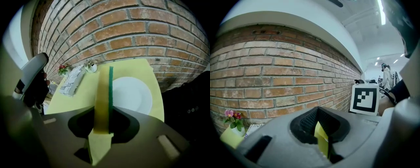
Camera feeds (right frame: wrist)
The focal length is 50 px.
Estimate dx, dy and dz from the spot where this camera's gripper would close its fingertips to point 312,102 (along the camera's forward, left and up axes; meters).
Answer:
(0.239, 0.036, -0.089)

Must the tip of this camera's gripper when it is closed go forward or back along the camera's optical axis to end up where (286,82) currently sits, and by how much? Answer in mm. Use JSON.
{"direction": "forward", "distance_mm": 148}

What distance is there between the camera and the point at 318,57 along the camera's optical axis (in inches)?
15.97

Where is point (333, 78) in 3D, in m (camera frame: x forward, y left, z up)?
(0.507, -0.181, 0.055)

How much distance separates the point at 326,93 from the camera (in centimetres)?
43.8

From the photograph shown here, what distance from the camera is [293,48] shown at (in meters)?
0.28

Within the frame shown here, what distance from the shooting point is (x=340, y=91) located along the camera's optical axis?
58.5 cm

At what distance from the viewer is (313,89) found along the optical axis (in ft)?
1.18

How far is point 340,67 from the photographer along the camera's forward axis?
2.031ft

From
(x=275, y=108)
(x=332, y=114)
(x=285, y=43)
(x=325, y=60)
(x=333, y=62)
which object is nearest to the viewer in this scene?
(x=332, y=114)

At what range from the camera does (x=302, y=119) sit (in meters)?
0.06

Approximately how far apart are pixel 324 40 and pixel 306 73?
43.2 cm

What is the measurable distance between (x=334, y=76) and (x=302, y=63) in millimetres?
366

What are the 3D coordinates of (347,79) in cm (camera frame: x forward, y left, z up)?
(76.4, -54.7, 7.2)

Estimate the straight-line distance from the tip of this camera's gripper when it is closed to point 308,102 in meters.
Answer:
0.24

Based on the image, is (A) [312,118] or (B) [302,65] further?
(B) [302,65]

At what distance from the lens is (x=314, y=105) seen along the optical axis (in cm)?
35.8

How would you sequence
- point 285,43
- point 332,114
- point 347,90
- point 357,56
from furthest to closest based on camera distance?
1. point 357,56
2. point 347,90
3. point 285,43
4. point 332,114

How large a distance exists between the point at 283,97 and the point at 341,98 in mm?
659

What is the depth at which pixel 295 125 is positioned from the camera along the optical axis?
4.9cm

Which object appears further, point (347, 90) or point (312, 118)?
point (347, 90)

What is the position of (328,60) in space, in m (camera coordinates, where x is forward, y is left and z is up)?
(0.477, -0.126, 0.237)

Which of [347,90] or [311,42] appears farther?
[347,90]

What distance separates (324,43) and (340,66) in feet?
1.15

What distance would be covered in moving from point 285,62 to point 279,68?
0.05 metres

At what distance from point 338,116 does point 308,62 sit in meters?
0.36

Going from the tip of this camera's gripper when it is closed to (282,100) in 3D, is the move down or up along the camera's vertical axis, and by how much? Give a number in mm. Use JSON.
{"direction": "down", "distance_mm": 41}
